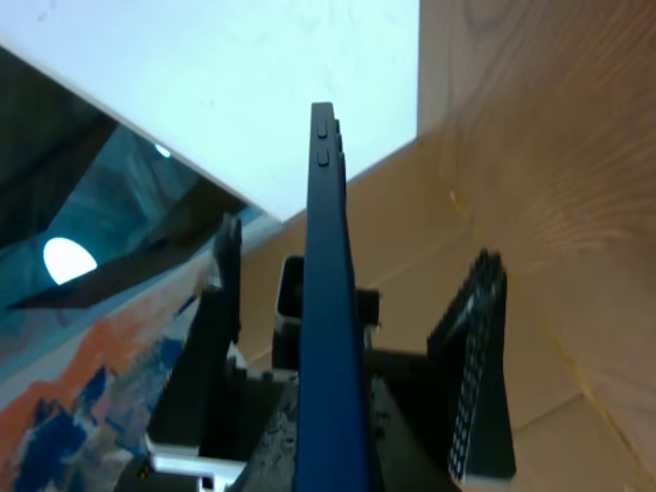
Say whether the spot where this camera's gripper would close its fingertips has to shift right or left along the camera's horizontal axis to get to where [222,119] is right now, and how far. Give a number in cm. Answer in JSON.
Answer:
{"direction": "left", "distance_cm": 12.9}

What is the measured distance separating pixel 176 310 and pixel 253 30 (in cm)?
73.6

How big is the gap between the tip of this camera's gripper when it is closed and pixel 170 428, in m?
0.077

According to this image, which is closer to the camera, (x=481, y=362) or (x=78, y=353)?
(x=481, y=362)

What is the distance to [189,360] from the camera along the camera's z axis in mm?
149

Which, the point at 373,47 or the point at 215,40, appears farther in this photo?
the point at 373,47

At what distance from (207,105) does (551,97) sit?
1.166 feet

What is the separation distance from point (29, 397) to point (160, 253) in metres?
0.469

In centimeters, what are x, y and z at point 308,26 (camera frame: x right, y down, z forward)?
(-2.1, -23.3, 46.8)

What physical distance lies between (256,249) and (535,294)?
23.21 inches

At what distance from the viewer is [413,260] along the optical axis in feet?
3.136

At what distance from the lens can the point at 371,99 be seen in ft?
2.288

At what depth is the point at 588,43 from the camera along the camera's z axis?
1.024 feet

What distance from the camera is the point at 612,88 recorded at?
31.7cm

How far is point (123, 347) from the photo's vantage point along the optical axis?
1.017 meters

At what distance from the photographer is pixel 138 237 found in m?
0.948

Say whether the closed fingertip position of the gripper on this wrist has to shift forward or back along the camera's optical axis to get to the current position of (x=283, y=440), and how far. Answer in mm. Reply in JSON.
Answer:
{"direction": "back", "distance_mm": 26}

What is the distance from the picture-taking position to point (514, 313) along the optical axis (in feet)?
2.934

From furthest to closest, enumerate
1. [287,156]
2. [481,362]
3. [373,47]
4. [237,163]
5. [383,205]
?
[383,205], [287,156], [237,163], [373,47], [481,362]

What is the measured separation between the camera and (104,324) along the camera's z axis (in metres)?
1.025

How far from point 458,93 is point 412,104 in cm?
21.0

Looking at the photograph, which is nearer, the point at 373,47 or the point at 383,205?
the point at 373,47

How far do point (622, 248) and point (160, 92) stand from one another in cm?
48.4

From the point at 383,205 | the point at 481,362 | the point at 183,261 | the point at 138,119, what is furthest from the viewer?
the point at 183,261

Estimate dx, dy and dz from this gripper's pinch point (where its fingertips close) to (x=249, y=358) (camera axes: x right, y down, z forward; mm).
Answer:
(-176, 219, 902)

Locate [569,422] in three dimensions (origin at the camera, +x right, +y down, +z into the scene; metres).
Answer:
(0.462, 0.339, 0.851)

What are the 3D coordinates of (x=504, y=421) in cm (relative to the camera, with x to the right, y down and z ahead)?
(5.9, 5.9, 15.0)
